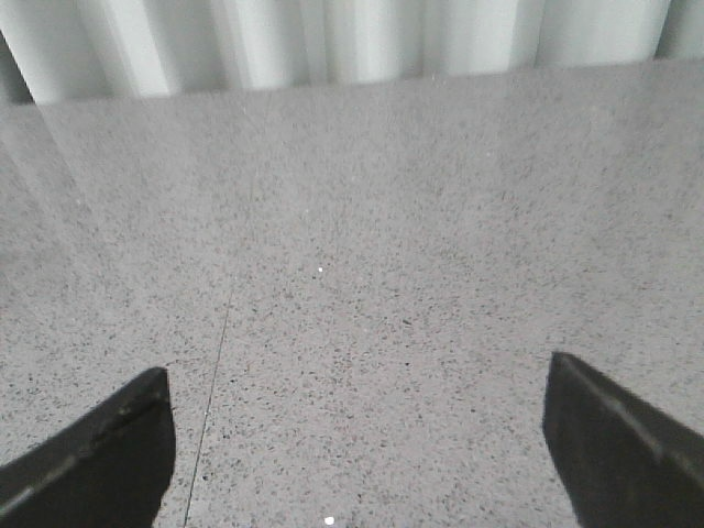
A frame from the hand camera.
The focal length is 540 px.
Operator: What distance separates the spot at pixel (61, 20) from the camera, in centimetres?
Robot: About 59.7 centimeters from the camera.
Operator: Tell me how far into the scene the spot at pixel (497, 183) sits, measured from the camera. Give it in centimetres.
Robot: Estimated at 46.8 centimeters.
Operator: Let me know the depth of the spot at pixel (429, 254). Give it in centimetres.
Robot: It's roughly 40.6 centimeters from the lens.
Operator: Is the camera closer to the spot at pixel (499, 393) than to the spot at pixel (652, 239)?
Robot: yep
